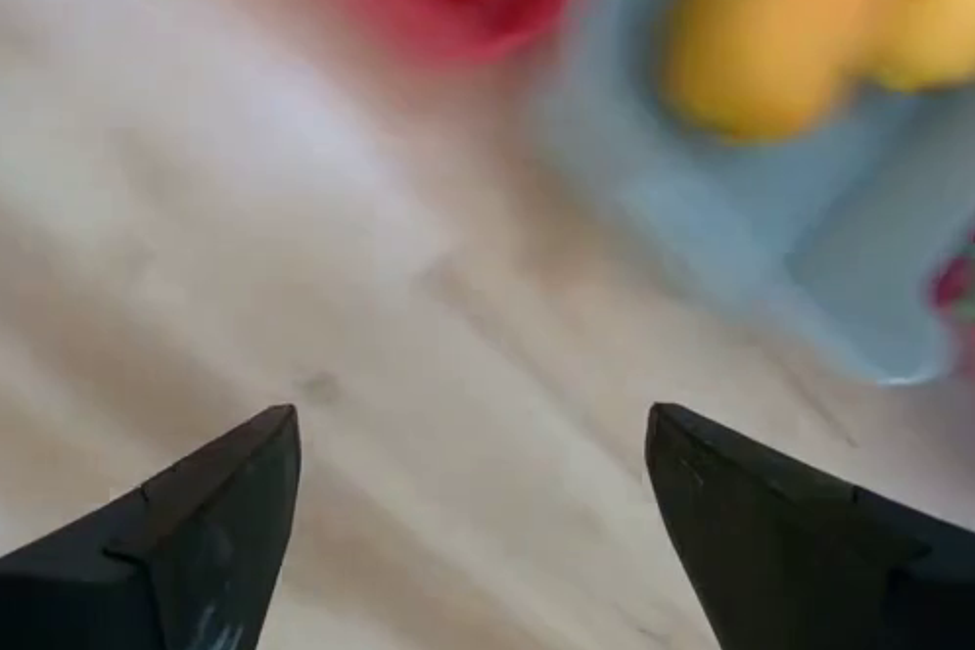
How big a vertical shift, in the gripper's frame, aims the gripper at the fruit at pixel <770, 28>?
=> In the gripper's frame, the fruit at pixel <770, 28> sits relative to its pointing line, up or down, at 0.072 m up.
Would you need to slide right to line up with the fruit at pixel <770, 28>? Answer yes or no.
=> yes
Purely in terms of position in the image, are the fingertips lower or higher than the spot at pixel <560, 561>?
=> The fingertips are higher in the image.
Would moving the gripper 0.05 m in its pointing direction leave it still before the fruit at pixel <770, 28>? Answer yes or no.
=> yes
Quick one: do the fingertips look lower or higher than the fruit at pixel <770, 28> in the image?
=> In the image, the fingertips appear lower than the fruit at pixel <770, 28>.
